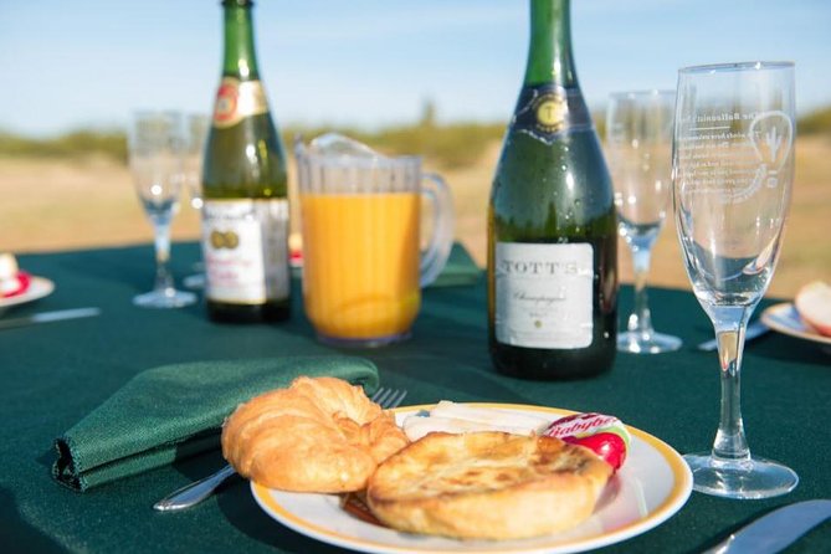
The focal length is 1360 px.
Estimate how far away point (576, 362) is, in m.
0.874
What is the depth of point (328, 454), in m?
0.599
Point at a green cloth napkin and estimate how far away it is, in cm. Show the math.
Location: (179, 413)
Opposite edges: (52, 467), (368, 360)
Size in the image = sqrt((368 - 52)^2 + (467 - 360)^2) = 334 px
Real size: about 17.6 cm
Distance from the camera = focal length * real size / size in the image = 1360 * 17.6 / 334 = 71.7 cm
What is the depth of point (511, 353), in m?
0.891
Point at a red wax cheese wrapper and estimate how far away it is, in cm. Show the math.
Location: (594, 435)
Opposite edges: (552, 422), (627, 446)
Size in the image = sqrt((627 - 552)^2 + (446 - 422)^2) = 79 px
Real size: about 3.7 cm
Distance from the camera = focal length * real size / size in the image = 1360 * 3.7 / 79 = 63.7 cm
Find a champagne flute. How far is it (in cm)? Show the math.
Location: (732, 234)
Opposite edges: (732, 66), (735, 494)
Size in the image = sqrt((735 - 732)^2 + (494 - 66)^2) = 428 px
Real size: about 20.5 cm
Distance from the camera = focal length * real size / size in the image = 1360 * 20.5 / 428 = 65.1 cm
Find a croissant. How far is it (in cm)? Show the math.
Location: (309, 436)
Opposite edges: (222, 441), (401, 434)
Size in the image = sqrt((401 - 222)^2 + (441 - 434)^2) = 179 px
Real size: about 8.2 cm
Distance from the camera = focal length * real size / size in the image = 1360 * 8.2 / 179 = 62.3 cm
